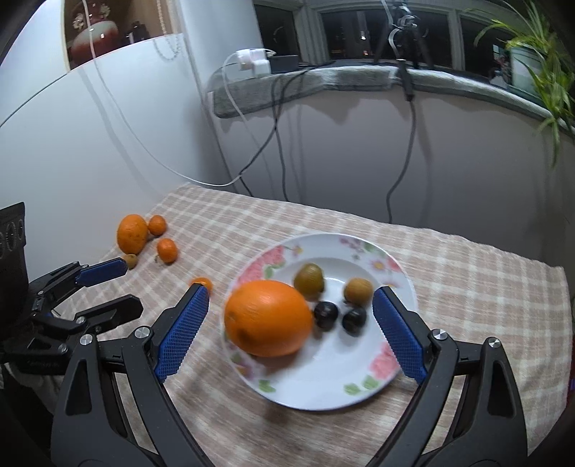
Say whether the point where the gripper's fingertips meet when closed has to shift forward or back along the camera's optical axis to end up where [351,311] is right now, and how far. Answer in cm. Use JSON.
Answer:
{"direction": "forward", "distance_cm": 4.9}

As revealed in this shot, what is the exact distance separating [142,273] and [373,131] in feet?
1.52

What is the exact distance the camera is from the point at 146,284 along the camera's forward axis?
0.913 ft

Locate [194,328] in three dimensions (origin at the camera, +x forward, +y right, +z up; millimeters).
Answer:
(89, -44, -48)

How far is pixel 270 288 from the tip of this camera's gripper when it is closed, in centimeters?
3.6

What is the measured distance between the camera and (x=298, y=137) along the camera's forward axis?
17.63 inches

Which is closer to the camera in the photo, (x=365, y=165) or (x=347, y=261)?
(x=347, y=261)

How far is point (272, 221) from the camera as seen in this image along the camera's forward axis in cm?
33.4

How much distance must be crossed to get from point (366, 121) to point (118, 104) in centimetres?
50.7

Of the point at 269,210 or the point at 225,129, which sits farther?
the point at 225,129

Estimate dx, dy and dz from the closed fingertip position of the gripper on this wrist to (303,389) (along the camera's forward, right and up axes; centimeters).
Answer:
(1.0, 1.0, -9.1)

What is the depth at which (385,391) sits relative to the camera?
136mm

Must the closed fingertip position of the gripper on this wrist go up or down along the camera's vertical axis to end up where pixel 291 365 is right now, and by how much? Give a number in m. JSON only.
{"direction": "down", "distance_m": 0.086}

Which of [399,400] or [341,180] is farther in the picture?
[341,180]

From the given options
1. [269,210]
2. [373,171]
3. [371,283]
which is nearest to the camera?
[371,283]

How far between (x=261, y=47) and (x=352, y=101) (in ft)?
1.71

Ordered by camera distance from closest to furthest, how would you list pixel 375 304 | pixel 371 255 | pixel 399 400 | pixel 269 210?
pixel 375 304 < pixel 399 400 < pixel 371 255 < pixel 269 210

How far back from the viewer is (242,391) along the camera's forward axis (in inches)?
6.19

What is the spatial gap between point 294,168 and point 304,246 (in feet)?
1.01

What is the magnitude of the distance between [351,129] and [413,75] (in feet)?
0.53

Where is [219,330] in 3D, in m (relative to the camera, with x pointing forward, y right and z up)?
(0.213, -0.076, -0.112)

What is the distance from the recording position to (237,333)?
14.0cm

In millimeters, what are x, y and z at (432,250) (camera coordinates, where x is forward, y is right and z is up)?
(235, 180, -30)

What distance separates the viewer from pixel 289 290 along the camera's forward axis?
16.6 centimetres

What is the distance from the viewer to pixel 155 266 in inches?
11.99

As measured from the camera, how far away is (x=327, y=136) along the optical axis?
16.22 inches

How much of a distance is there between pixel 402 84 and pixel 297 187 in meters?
0.35
